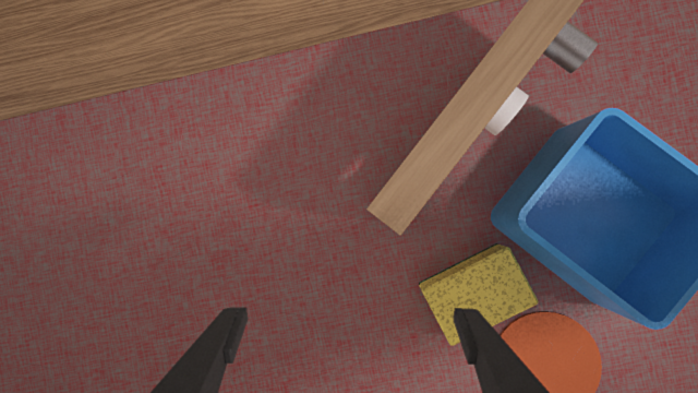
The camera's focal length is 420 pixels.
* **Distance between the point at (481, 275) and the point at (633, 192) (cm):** 16.8
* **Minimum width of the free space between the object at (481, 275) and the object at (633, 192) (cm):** 1.1
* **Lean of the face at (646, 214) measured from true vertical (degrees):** 90
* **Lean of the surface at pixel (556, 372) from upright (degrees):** 90
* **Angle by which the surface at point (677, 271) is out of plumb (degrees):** 0
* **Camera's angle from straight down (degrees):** 4
